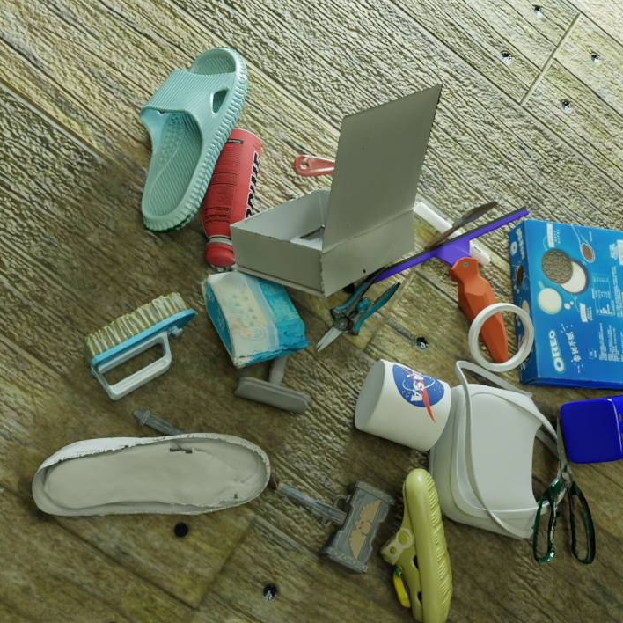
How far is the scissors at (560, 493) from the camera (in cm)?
107.3
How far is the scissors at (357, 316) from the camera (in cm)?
105.9
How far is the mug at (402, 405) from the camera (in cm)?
101.9
